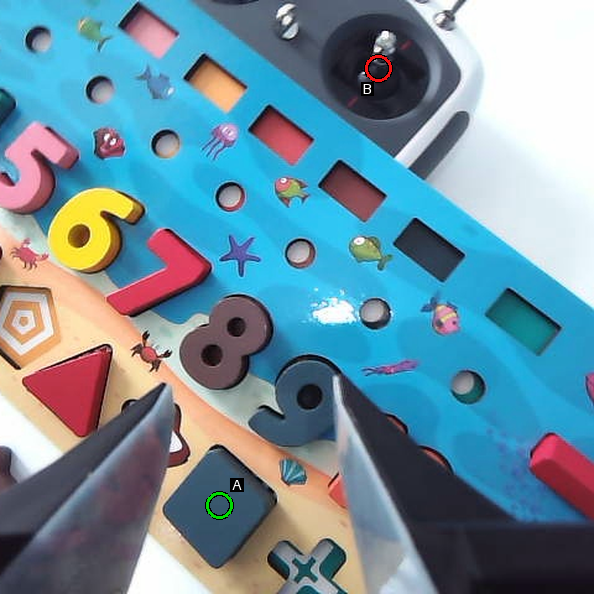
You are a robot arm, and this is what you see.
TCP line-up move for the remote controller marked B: 0.051 m to the right, then 0.066 m up
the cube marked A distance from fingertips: 0.101 m
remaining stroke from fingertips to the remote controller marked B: 0.162 m
